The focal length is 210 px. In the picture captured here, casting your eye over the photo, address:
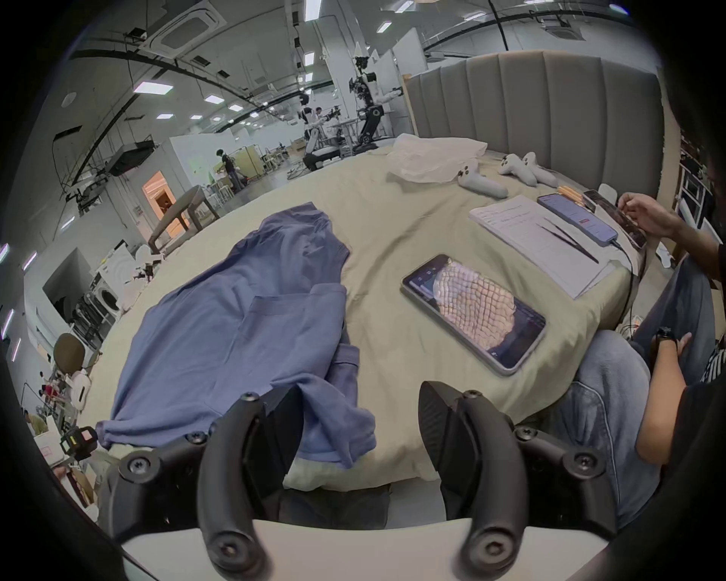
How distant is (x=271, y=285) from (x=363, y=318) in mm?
162

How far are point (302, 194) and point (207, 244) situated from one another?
0.410 metres

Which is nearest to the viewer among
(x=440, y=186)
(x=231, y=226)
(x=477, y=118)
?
(x=440, y=186)

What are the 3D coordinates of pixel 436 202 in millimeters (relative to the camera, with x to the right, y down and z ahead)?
(136, -165, 365)

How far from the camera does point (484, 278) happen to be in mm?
211

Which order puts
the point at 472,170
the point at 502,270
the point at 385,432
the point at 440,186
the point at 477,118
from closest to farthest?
the point at 385,432 → the point at 502,270 → the point at 472,170 → the point at 440,186 → the point at 477,118

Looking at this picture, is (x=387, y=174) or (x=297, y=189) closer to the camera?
(x=387, y=174)

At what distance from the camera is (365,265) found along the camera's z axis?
289 millimetres

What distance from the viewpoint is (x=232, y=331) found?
264 millimetres

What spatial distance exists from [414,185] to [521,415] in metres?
0.475

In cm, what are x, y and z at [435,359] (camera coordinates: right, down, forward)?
(6.1, 5.8, 17.2)

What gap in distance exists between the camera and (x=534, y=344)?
14.4 centimetres

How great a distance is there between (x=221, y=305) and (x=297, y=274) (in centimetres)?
16.1

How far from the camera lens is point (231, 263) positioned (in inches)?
16.42

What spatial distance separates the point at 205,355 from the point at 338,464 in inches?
9.49

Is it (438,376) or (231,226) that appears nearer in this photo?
(438,376)

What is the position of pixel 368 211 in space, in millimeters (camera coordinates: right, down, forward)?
(9, -157, 407)

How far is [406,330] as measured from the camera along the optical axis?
200 mm

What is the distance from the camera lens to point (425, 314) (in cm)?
20.6

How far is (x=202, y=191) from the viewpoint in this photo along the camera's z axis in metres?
1.275

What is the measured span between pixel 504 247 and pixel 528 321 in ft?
0.388

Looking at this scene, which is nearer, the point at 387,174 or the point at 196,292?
the point at 196,292

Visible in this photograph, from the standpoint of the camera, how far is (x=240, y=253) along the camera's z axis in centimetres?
41.6
